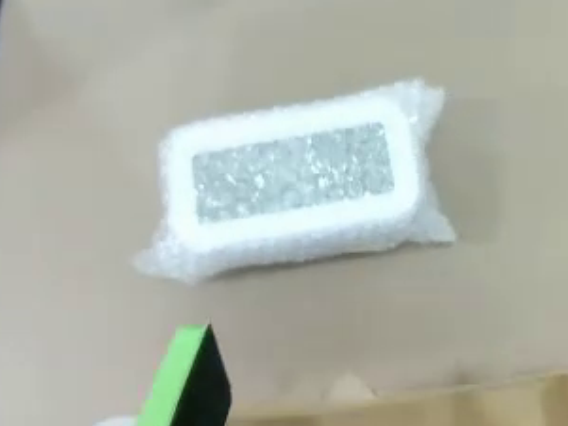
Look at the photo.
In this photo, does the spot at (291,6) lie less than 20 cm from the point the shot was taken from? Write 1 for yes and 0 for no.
0
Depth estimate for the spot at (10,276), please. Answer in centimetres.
Approximately 45.7 cm
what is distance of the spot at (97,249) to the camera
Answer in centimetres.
Approximately 44.8 cm
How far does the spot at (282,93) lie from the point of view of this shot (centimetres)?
Approximately 44.6 cm
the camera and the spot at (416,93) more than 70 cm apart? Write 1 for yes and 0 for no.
0
